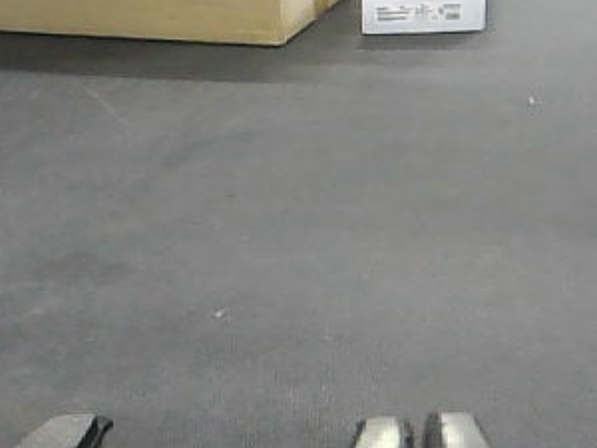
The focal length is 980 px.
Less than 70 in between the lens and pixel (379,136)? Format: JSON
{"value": true}
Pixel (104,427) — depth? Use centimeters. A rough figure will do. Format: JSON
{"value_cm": 55}
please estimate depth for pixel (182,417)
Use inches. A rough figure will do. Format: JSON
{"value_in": 22}
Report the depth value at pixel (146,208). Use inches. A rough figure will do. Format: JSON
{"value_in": 31}
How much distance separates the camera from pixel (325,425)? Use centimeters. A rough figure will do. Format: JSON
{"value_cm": 53}
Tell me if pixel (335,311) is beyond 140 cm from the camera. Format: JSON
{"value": false}
